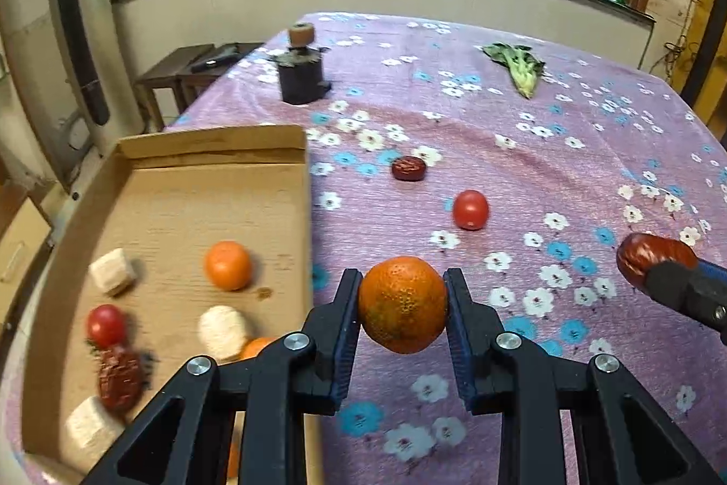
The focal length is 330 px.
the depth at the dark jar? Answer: Roughly 35.5 centimetres from the viewpoint.
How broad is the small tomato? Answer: 2.9 centimetres or so.
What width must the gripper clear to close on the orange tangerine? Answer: It measures about 2.9 centimetres.
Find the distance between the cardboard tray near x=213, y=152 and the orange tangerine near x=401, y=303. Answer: It comes to 25.8 centimetres.
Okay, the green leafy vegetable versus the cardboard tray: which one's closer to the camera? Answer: The cardboard tray is nearer the lens.
